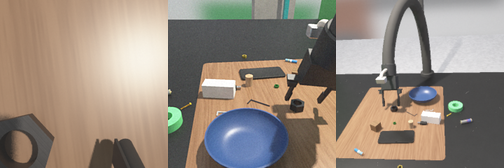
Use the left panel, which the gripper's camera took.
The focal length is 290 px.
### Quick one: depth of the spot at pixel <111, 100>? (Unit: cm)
16.6 centimetres

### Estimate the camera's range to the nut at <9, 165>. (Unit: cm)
14.9 centimetres

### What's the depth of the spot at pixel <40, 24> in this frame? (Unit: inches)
6.5 inches

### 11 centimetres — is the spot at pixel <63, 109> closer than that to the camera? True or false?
False

